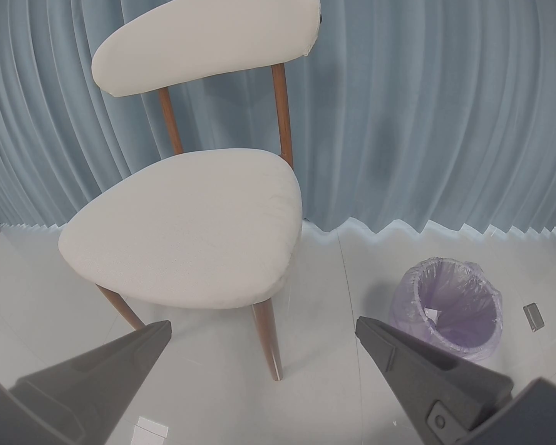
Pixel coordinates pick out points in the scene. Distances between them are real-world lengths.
* **Euclidean distance pixel x=331, y=140 to pixel x=375, y=76:** 25.1 cm.
* **camera-nearest of pixel x=309, y=356 and pixel x=402, y=250:** Pixel x=309, y=356.
* **est. distance pixel x=387, y=177 to pixel x=151, y=121:** 78.3 cm.
* **camera-to-pixel x=387, y=177 distance:** 64.2 cm.
* **straight-line distance pixel x=101, y=134 to pixel x=309, y=356:** 104.6 cm.
* **pixel x=151, y=121 depth (from camera):** 49.0 cm.
